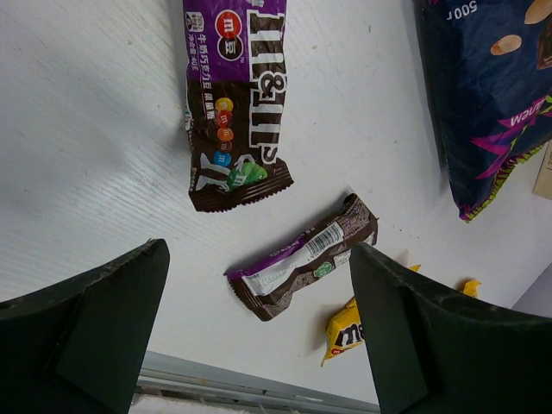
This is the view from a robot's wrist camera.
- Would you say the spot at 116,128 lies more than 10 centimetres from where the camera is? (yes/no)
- Yes
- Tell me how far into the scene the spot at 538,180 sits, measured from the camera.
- Around 45.8 centimetres
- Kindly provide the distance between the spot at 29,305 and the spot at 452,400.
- Around 9.4 centimetres
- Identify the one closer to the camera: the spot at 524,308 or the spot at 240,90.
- The spot at 240,90
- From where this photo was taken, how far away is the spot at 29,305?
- Around 7.5 centimetres
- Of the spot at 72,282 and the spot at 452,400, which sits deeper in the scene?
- The spot at 72,282
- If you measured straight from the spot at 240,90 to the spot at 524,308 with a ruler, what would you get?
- Around 86.7 centimetres
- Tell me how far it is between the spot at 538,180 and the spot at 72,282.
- Around 56.2 centimetres
